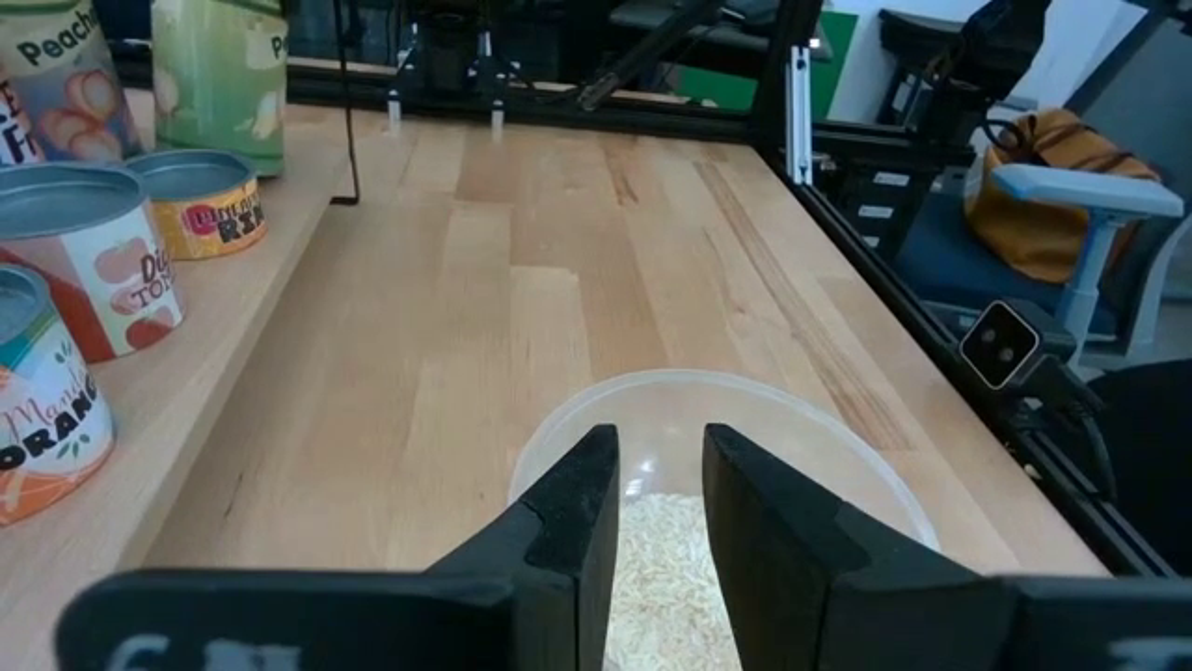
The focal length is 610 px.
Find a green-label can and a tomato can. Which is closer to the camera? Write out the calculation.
Green-label can: at (216, 36), depth ≈ 31.0 cm
Tomato can: at (81, 235), depth ≈ 21.1 cm
Comparison: 21.1 < 31.0
Answer: tomato can
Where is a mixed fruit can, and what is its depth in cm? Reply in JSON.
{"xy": [200, 179], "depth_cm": 29.6}
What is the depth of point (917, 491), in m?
0.305
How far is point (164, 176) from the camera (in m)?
0.292
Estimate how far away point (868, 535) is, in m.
0.065
